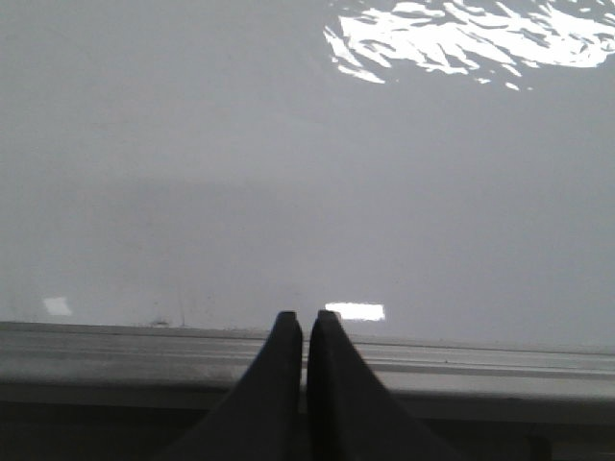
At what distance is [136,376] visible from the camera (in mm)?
158

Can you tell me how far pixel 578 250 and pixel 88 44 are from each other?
0.204m

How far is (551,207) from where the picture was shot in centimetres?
18.6

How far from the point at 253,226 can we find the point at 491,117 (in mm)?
108

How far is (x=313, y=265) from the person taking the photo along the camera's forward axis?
6.90 inches

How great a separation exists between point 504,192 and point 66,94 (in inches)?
6.90

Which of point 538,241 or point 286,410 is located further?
point 538,241

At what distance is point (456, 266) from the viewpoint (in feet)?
0.580

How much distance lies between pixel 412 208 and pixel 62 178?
0.133m

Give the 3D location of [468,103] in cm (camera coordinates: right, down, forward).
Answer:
(6.7, -4.5, 19.9)

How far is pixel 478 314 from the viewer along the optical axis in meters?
0.173

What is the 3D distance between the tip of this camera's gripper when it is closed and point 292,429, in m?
0.047

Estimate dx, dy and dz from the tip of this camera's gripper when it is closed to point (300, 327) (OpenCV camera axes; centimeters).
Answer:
(-0.1, -0.8, -1.4)

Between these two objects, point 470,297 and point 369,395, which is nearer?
point 369,395

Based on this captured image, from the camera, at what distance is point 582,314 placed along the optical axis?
17.3cm

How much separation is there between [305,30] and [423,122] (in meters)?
0.062

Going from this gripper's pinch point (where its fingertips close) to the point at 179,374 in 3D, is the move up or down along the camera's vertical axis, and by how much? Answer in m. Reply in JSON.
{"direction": "down", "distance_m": 0.022}

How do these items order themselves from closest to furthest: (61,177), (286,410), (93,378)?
(286,410) < (93,378) < (61,177)

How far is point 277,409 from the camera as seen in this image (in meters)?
0.073

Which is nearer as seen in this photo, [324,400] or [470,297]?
[324,400]

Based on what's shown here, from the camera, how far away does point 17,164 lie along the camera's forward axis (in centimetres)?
17.8

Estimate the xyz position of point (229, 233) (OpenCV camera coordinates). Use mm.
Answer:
(-30, 8, 178)

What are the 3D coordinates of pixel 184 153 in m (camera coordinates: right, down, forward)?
(-0.048, -0.023, 0.186)

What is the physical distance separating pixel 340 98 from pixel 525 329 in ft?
0.369

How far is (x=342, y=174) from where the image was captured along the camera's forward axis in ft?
0.611

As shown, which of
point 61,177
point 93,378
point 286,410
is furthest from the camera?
point 61,177

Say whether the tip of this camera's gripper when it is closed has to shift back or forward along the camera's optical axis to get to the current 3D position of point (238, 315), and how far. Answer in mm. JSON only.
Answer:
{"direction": "forward", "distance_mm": 57}
